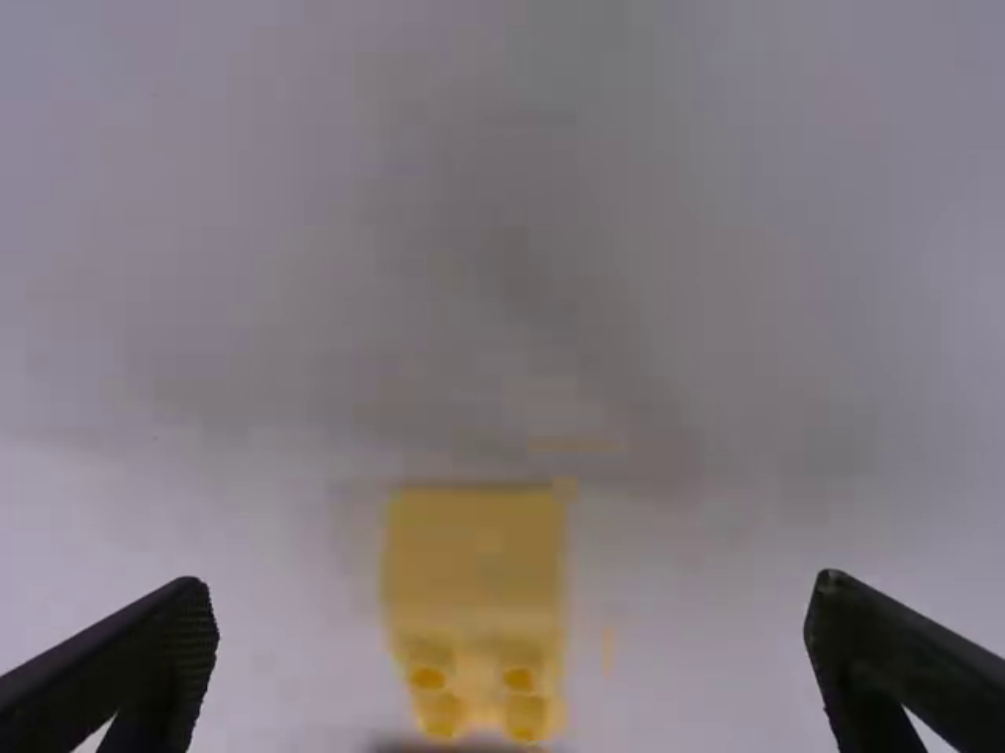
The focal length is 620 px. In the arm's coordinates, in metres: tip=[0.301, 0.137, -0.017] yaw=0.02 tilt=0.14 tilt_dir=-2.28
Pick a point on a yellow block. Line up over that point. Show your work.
Yellow block: pixel (504, 636)
Going straight down, the gripper lands at: (520, 507)
Gap right in the picture ≈ -0.001 m
Gap up in the picture ≈ -0.017 m
Picture right, in the arm's axes = (cos(yaw), sin(yaw)) = (cos(0.02), sin(0.02)) = (1.000, 0.020)
Picture up, in the arm's axes = (-sin(yaw), cos(yaw)) = (-0.020, 1.000)
Move = gap right × picture right + gap up × picture up = -0.001 × (1.000, 0.020) + (-0.017) × (-0.020, 1.000) = (-0.001, -0.017) m
New position = tip + move = (0.301, 0.137) + (-0.001, -0.017) = (0.300, 0.120) m
Distance to move = √((-0.001)² + (-0.017)²) = 0.017 m
Lined up already (within 0.02 m)? 0.017 < 0.02, so yes
